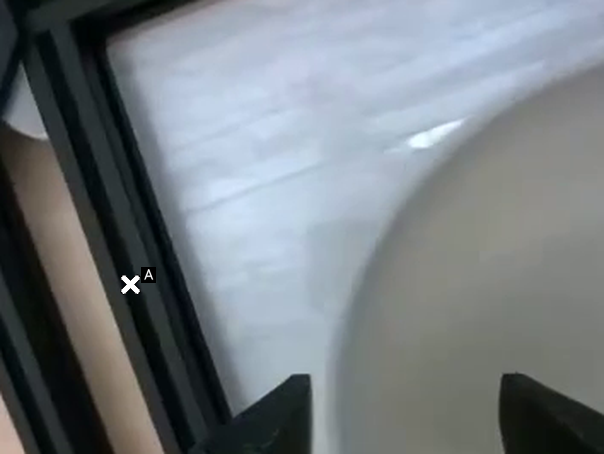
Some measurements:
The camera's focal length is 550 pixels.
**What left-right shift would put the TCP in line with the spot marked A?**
left 9.0 centimetres

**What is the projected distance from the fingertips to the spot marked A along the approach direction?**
8.7 centimetres

